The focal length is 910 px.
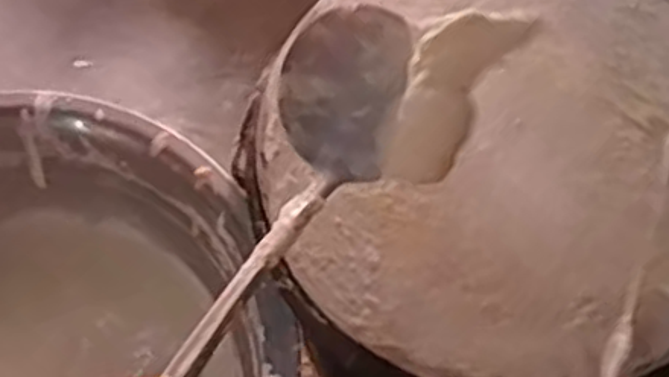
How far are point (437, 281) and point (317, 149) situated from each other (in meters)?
0.17

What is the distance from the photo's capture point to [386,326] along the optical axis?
0.65m

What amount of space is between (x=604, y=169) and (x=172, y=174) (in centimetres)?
40.4

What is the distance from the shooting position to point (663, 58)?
735 millimetres

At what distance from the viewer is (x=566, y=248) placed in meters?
0.66

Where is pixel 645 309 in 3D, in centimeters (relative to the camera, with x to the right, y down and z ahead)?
(22.6, 8.8, 64.8)

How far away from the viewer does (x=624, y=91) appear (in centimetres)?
71.8

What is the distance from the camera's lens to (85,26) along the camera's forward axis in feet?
5.96

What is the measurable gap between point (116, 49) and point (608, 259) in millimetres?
1369

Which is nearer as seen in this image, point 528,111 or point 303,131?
point 303,131

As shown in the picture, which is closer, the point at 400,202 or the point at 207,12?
the point at 400,202

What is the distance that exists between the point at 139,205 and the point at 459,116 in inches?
22.51

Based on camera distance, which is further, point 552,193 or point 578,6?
point 578,6

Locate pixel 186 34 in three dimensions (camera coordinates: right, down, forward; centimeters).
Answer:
(-29.3, -30.3, 184.3)

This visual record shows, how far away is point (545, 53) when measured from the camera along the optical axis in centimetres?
72.8

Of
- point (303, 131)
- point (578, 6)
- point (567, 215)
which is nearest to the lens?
point (303, 131)

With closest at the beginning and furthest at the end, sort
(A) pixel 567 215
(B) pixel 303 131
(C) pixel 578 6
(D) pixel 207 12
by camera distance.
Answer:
(B) pixel 303 131 < (A) pixel 567 215 < (C) pixel 578 6 < (D) pixel 207 12

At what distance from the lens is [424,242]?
66.9 cm

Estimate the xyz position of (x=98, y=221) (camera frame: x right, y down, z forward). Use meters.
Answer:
(-0.257, 0.037, 0.997)

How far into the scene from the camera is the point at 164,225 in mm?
966

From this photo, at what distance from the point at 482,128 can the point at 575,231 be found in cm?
10.4

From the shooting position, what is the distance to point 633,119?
27.78 inches

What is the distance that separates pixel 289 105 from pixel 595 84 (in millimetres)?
290
